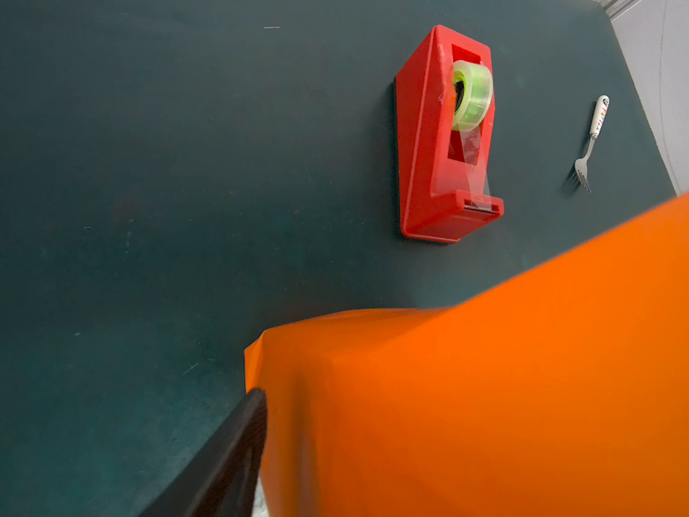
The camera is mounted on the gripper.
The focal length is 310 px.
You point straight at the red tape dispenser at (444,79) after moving 6.7 centimeters right and 8.1 centimeters up.
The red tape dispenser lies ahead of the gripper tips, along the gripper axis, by 19.3 centimeters.
